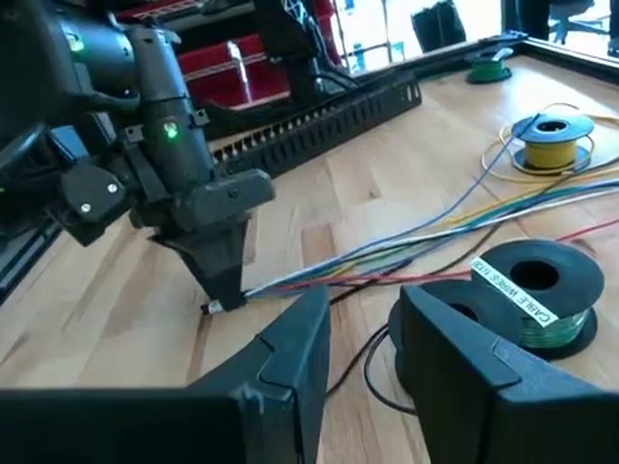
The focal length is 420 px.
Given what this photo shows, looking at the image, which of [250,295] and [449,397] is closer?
[449,397]

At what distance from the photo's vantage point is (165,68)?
26.4 cm

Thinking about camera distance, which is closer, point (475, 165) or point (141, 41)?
point (141, 41)

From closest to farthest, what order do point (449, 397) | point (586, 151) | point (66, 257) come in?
point (449, 397) → point (586, 151) → point (66, 257)

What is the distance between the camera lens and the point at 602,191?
1.067 feet

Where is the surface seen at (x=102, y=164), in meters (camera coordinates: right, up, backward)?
(-0.125, 0.041, -0.257)

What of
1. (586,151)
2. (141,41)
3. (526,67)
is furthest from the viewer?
(526,67)

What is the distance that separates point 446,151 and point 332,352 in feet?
0.943

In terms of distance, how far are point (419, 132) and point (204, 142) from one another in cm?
31.9

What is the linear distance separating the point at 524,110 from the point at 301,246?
33.0cm

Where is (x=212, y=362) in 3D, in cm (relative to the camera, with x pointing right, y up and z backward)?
(-6.6, -9.0, -28.9)

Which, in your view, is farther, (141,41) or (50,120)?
(141,41)

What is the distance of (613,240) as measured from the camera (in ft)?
0.915

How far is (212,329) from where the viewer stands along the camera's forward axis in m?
0.318

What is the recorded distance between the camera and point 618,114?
0.422 m

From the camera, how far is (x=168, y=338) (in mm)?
323

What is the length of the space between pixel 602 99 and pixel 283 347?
54.0cm

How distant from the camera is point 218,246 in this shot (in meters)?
0.287

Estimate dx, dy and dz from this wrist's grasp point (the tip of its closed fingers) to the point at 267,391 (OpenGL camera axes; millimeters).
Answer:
(-21, -2, 53)

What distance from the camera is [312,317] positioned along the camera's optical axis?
0.082m

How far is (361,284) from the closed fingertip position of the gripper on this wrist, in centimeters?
20.7

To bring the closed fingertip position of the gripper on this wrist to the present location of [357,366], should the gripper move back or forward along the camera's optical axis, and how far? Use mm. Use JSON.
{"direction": "forward", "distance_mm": 144}

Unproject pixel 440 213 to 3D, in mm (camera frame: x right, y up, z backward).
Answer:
(115, 16, -361)

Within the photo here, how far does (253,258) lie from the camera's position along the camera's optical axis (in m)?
0.384

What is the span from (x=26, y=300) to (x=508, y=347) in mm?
488

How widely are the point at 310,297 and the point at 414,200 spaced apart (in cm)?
31.6

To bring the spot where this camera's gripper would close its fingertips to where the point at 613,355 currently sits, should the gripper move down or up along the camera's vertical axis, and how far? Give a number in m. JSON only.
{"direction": "down", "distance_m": 0.046}
